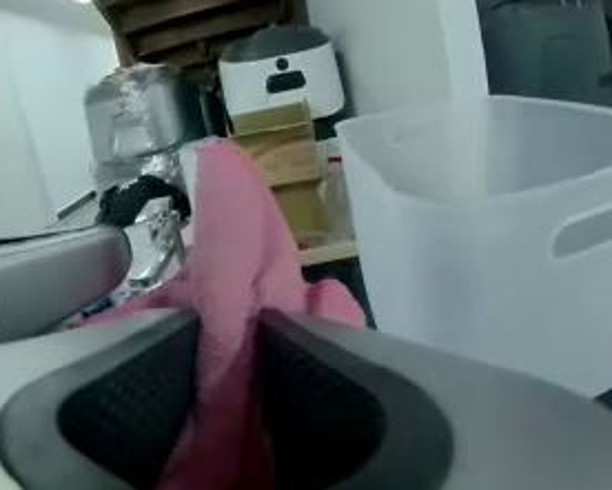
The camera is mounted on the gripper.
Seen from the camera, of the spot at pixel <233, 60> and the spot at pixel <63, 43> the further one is the spot at pixel <63, 43>.
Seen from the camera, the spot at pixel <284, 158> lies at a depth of 1.18 m.
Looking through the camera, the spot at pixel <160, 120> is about 1.36 m away.
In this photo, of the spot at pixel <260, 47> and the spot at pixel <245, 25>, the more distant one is the spot at pixel <245, 25>.
